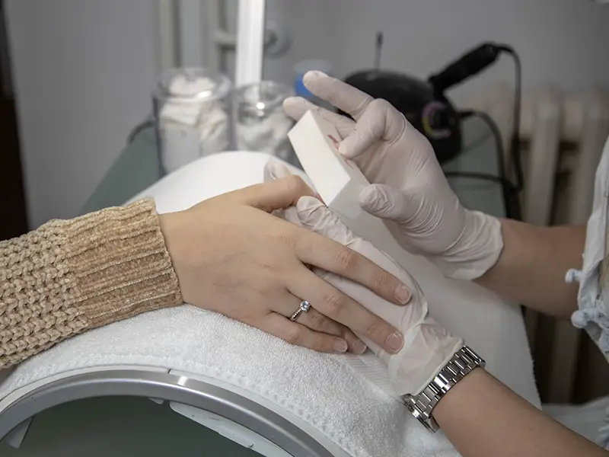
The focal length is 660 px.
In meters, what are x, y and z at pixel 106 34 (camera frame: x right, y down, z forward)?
(-0.45, -0.44, 1.51)

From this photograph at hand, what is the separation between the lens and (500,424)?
0.62 meters

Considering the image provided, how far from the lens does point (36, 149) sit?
64.2 inches

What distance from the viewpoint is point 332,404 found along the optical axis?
0.58m

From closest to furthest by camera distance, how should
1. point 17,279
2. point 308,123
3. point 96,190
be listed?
point 17,279
point 308,123
point 96,190

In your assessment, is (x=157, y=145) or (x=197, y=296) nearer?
(x=197, y=296)

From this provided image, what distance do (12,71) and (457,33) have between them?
1.01 m

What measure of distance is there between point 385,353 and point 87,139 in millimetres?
1189

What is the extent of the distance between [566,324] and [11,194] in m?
1.32

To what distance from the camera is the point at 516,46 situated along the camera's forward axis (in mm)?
1384

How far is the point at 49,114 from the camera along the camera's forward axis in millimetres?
1598

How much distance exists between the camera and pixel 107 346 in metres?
0.59

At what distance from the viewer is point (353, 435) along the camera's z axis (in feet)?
1.88

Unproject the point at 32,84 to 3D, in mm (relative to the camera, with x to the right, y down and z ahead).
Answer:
(-640, -338, 1561)

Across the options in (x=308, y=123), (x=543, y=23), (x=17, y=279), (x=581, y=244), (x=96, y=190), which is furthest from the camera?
(x=543, y=23)

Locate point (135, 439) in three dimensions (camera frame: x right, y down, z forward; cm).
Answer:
(-16, 20, 64)

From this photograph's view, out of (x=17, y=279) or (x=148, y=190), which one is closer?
(x=17, y=279)

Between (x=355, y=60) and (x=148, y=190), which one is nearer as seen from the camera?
(x=148, y=190)

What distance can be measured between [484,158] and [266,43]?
513 millimetres

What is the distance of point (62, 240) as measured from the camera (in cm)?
62

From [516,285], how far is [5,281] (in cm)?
62

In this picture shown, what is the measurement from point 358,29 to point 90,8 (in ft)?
1.96

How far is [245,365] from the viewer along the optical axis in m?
0.57
